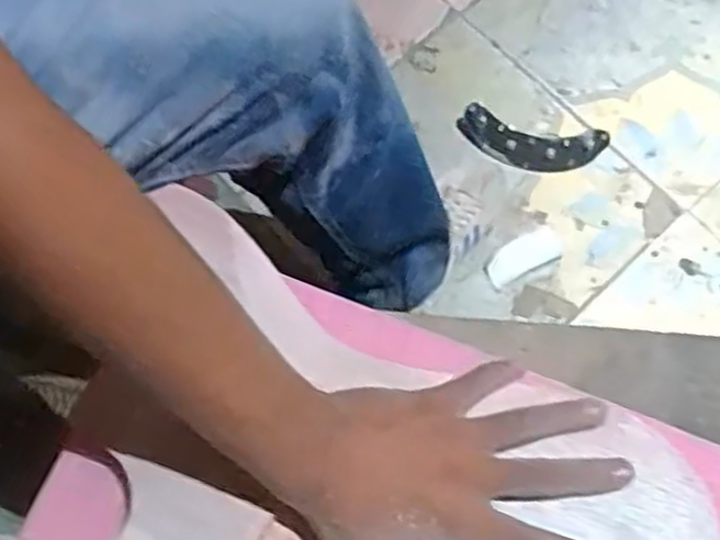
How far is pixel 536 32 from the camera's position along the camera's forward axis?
1034 millimetres

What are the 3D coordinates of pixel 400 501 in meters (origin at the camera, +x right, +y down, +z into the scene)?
(0.021, 0.120, 0.396)

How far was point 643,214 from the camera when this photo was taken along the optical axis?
3.113 feet

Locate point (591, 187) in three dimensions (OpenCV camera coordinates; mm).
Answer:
(292, -105, 961)

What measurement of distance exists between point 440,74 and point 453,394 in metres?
0.675

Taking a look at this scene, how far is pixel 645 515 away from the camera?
418 mm

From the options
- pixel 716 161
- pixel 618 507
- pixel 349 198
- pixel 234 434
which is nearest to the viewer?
pixel 234 434

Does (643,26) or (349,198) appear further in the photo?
(643,26)

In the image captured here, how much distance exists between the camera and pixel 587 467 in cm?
41.5

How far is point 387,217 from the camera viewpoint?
2.226ft

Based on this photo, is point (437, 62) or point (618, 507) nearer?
point (618, 507)

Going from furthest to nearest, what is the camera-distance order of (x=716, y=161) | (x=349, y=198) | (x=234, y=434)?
(x=716, y=161) → (x=349, y=198) → (x=234, y=434)

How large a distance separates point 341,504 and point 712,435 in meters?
0.252

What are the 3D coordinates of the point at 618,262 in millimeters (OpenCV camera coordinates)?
(318, -9, 935)

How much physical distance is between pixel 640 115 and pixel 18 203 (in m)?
0.894

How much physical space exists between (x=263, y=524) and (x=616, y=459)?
0.202 meters

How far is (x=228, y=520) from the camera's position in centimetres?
43.5

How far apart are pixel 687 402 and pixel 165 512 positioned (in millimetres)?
330

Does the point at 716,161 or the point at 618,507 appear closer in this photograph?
the point at 618,507

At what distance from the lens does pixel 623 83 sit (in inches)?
39.55

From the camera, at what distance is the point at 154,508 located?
1.440 ft

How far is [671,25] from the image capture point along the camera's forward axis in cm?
101.2

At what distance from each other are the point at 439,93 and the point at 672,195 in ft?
1.065
